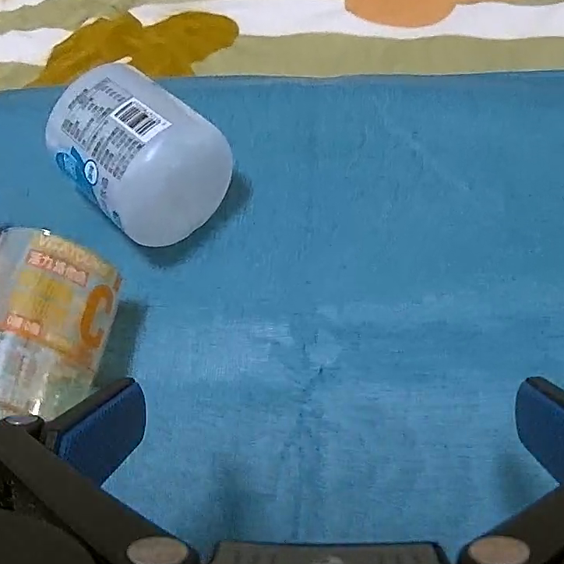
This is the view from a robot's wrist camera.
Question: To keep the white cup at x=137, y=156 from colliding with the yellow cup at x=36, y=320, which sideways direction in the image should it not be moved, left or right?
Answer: left

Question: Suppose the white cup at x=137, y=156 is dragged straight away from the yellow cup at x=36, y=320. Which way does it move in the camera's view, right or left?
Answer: right

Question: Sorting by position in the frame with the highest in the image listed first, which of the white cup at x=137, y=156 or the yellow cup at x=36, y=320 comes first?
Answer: the white cup

